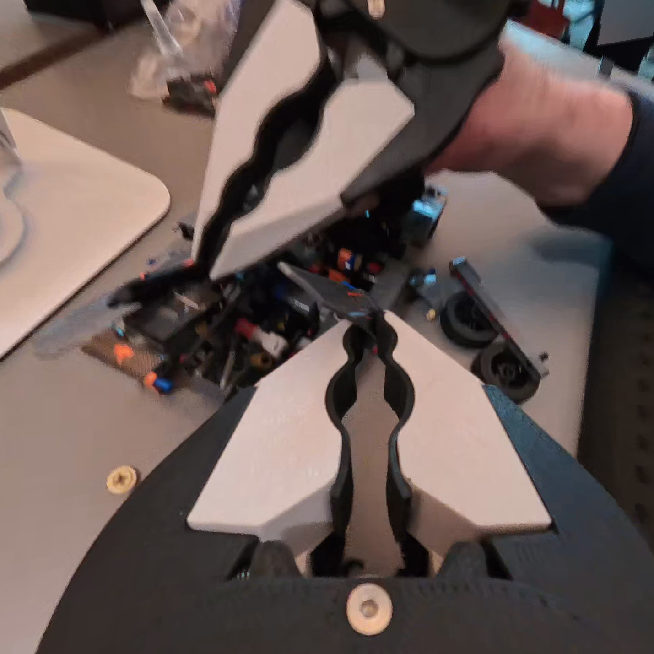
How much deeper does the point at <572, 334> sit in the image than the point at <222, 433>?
17.8 cm
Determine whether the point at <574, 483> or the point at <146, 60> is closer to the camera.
The point at <574, 483>
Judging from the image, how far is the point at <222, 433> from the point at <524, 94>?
20.0 cm
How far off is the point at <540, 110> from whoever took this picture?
18.3 cm
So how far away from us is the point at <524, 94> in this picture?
17.4 cm
